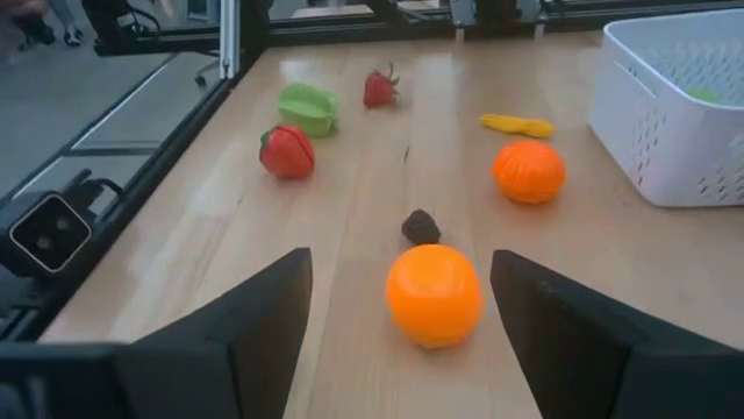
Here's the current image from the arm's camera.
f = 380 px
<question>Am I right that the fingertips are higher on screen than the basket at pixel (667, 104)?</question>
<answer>No.</answer>
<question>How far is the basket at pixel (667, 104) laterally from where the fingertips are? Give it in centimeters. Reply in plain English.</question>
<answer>It comes to 18.0 cm to the right.</answer>
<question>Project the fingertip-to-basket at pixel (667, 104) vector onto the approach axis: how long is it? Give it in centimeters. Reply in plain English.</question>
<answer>Something like 15.3 cm.</answer>
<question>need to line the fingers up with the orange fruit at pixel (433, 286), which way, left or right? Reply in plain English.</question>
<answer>I'd say right.</answer>
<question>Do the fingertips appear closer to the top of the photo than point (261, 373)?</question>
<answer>Yes.</answer>
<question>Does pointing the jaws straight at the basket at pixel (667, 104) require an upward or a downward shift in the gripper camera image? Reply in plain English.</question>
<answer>In the picture, up.</answer>
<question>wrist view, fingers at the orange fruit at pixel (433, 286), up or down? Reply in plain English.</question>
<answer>Down, toward the orange fruit at pixel (433, 286).</answer>
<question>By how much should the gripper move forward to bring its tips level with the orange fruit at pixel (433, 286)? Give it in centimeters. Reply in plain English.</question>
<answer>About 6.8 cm.</answer>
